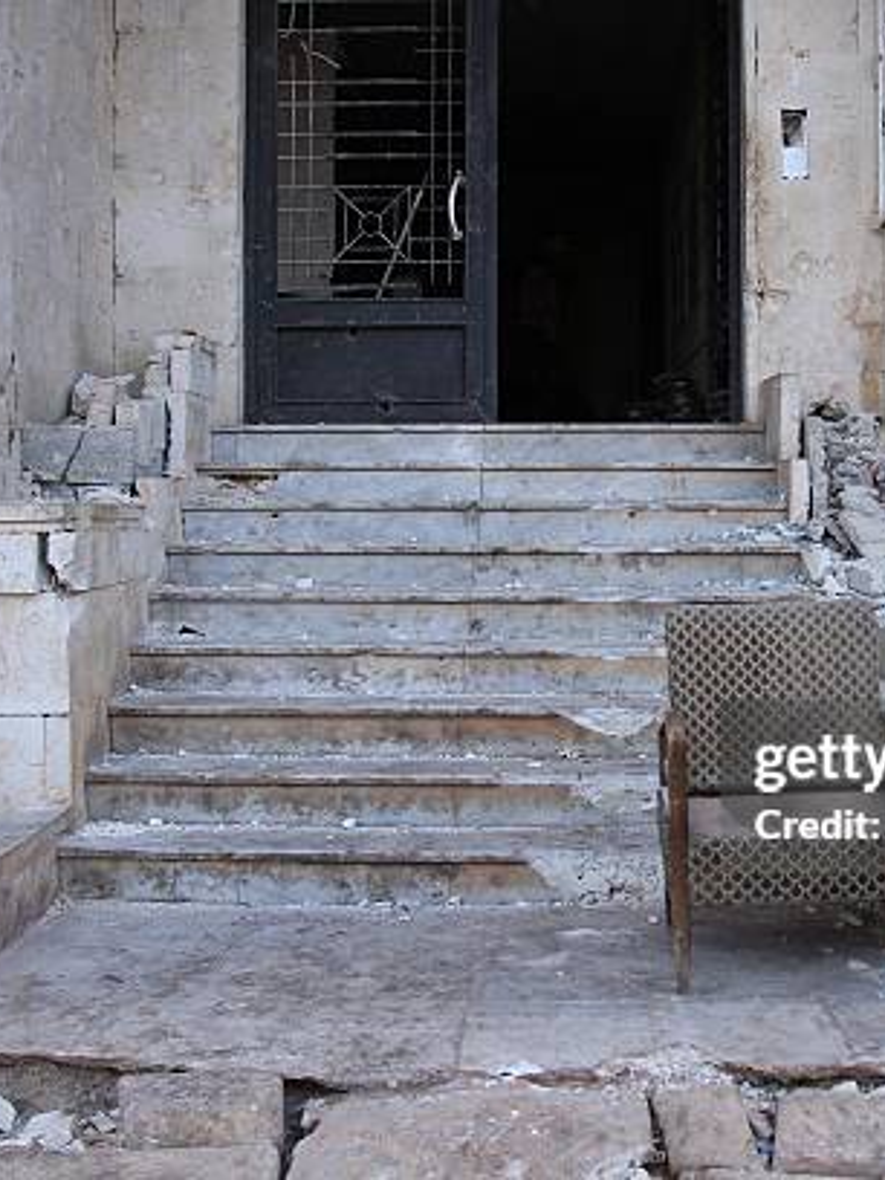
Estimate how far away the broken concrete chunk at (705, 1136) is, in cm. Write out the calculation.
Endpoints: (658, 1130), (753, 1130)
Actual span: about 21.5 cm
Apparent span = 753 - 658 = 95 px
Focal length: about 1380 px
Distance from the camera = focal length * actual span / apparent span = 1380 * 21.5 / 95 = 312.3 cm
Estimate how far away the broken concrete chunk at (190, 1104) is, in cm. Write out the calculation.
Endpoints: (117, 1108), (284, 1108)
Actual span: about 37.8 cm
Apparent span = 284 - 117 = 167 px
Distance from the camera = focal length * actual span / apparent span = 1380 * 37.8 / 167 = 312.4 cm
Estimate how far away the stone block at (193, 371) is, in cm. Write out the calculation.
Endpoints: (193, 336), (193, 394)
Actual span: about 29.1 cm
Apparent span = 394 - 336 = 58 px
Distance from the camera = focal length * actual span / apparent span = 1380 * 29.1 / 58 = 692.4 cm
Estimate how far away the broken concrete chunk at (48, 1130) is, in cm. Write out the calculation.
Endpoints: (15, 1136), (81, 1140)
Actual span: about 15.7 cm
Apparent span = sqrt((81 - 15)^2 + (1140 - 1136)^2) = 66 px
Distance from the camera = focal length * actual span / apparent span = 1380 * 15.7 / 66 = 328.3 cm
